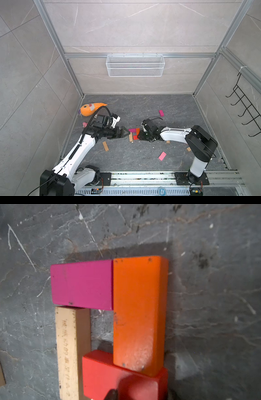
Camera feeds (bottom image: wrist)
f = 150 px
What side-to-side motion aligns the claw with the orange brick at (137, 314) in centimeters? 0.4 centimeters to the left
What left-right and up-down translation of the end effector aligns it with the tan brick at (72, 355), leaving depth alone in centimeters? 5.4 centimeters to the left and 0.8 centimeters up
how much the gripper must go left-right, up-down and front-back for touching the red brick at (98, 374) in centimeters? 3.1 centimeters to the left, 0.6 centimeters up and 1.2 centimeters forward
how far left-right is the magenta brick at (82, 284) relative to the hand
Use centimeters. 4.2 centimeters to the left
